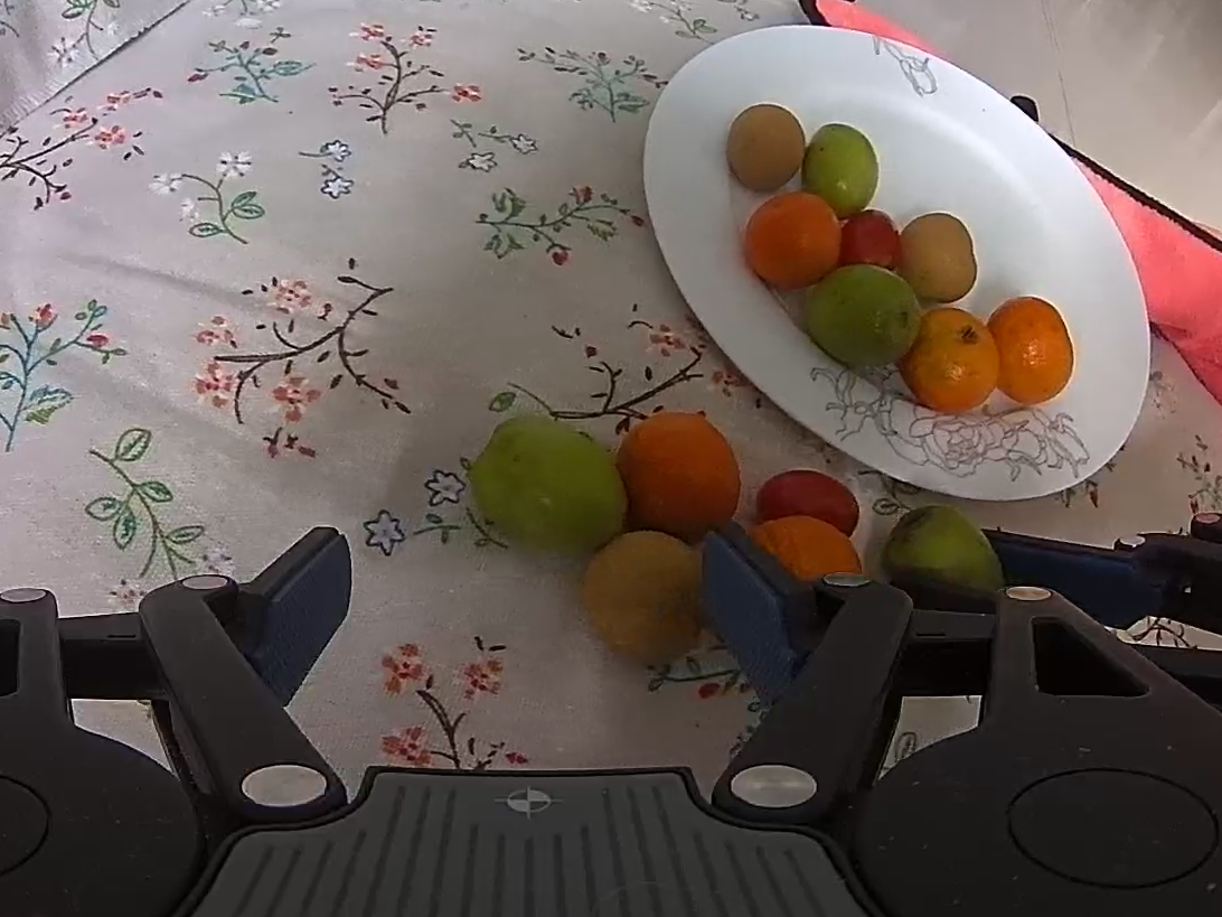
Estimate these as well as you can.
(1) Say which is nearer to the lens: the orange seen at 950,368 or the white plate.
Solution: The orange.
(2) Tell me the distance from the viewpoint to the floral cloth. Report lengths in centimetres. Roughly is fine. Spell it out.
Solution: Twenty-two centimetres.
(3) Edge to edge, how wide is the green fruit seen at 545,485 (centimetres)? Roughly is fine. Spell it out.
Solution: Four centimetres.
